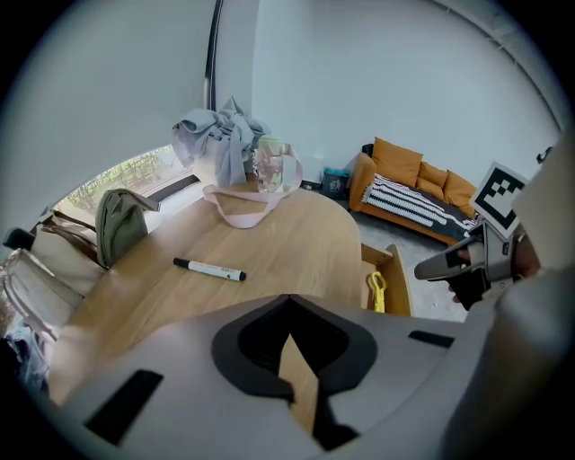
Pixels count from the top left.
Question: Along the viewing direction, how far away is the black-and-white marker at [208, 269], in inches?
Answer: 8in

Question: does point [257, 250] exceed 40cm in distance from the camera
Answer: no

